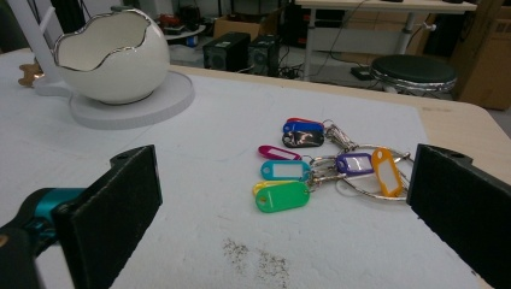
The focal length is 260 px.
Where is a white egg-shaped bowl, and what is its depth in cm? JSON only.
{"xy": [112, 58], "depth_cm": 28.3}
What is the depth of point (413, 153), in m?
0.282
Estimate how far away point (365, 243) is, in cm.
19.5
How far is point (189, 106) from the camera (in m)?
0.367
